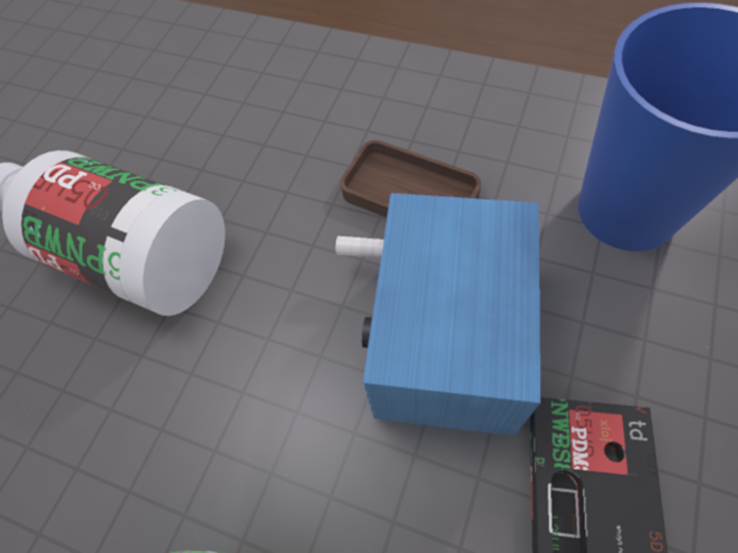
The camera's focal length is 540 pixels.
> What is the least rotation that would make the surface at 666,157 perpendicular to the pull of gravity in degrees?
~84°
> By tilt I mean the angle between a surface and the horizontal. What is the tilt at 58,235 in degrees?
~42°
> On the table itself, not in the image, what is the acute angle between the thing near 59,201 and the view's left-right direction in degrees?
~24°
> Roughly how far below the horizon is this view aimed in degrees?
~62°
